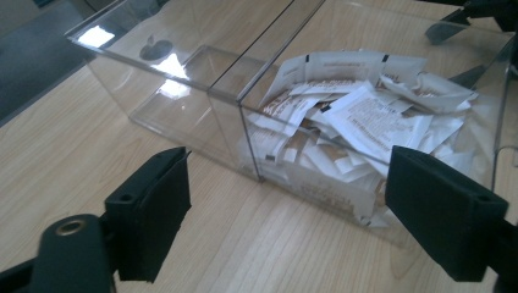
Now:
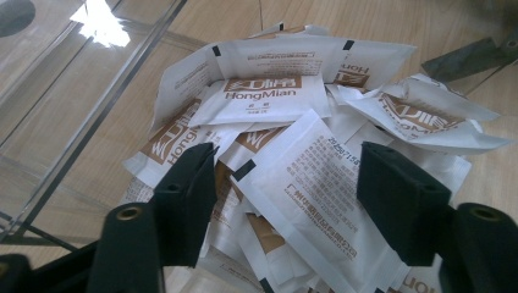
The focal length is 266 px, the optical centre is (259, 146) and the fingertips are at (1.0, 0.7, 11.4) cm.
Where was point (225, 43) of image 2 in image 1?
[313, 53]
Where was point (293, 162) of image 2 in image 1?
[351, 107]
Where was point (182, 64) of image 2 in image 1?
[290, 61]
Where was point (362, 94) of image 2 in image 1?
[394, 83]
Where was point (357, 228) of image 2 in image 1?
[390, 139]
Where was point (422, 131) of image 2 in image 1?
[430, 101]
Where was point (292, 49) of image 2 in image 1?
[351, 60]
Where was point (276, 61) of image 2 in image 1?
[340, 68]
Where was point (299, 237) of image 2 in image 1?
[355, 140]
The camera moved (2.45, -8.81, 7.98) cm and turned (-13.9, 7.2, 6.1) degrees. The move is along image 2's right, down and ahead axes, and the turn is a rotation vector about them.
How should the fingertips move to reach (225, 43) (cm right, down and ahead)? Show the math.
Match in image 1: (313, 53)
Lens distortion: small
With the camera's turn undone = (313, 53) rotated by (13.9, -7.2, -6.1) degrees = (269, -30)
Parallax in y = -30 − 43 = -73 px
Pixels from centre = -30 − 146 = -176 px
Depth = (focal length × move down − pixels from centre × move ahead) / parallax = (266 × (-8.81) − (-176) × 7.98) / (-73) = (-2343.46 − (-1404.48)) / (-73) = -938.98 / (-73) = 12.9 cm
Right of the camera = (x − centre x) × depth / focal length = (225 − 259) × 12.9 / 266 = -1.6 cm
Down from the camera = (y − centre y) × depth / focal length = (43 − 146) × 12.9 / 266 = -5.0 cm
Offset = (right, down, depth) − fingertips = (-1.6, -5.0, 12.9) − (1.0, 0.7, 11.4) = (-2.6, -5.7, 1.5) cm
Between the fingers? no
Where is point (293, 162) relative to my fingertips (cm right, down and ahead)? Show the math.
Match in image 1: (351, 107)
Lens distortion: small
With the camera's turn undone = (351, 107) rotated by (13.9, -7.2, -6.1) degrees = (312, 31)
Parallax in y = 31 − 162 = -131 px
Pixels from centre = 31 − 146 = -115 px
Depth = (focal length × move down − pixels from centre × move ahead) / parallax = (266 × (-8.81) − (-115) × 7.98) / (-131) = (-2343.46 − (-917.7)) / (-131) = -1425.76 / (-131) = 10.9 cm
Right of the camera = (x − centre x) × depth / focal length = (293 − 259) × 10.9 / 266 = 1.4 cm
Down from the camera = (y − centre y) × depth / focal length = (162 − 146) × 10.9 / 266 = 0.7 cm
Offset = (right, down, depth) − fingertips = (1.4, 0.7, 10.9) − (1.0, 0.7, 11.4) = (0.4, 0.0, -0.5) cm
Between the fingers? yes
